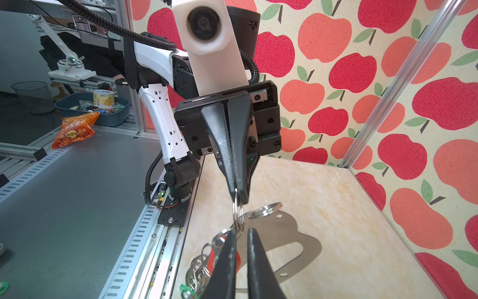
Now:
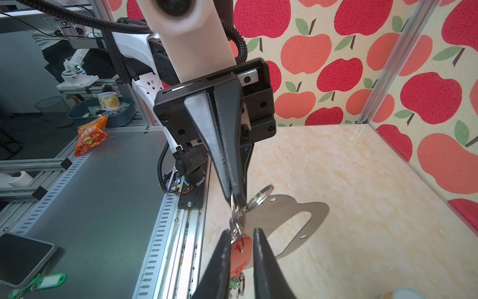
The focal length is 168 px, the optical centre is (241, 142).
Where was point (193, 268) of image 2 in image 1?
[163, 294]
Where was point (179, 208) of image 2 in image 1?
[159, 223]
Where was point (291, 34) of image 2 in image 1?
[292, 78]
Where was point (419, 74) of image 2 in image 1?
[394, 134]
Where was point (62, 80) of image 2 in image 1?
[56, 68]
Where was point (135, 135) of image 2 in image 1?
[123, 138]
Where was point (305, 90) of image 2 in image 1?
[297, 128]
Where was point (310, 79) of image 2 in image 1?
[303, 119]
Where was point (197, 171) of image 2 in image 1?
[185, 187]
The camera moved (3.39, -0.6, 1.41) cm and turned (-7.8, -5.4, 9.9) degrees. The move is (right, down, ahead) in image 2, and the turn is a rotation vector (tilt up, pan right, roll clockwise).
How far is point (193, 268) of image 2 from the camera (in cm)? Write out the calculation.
Same point in image 1: (163, 294)
Lens distortion: small, but non-square pixels can throw off triangulation
Depth ≈ 38.6 cm
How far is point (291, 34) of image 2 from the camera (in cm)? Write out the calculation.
Same point in image 1: (292, 78)
Lens distortion: small, but non-square pixels can throw off triangulation
Depth ≈ 59.1 cm
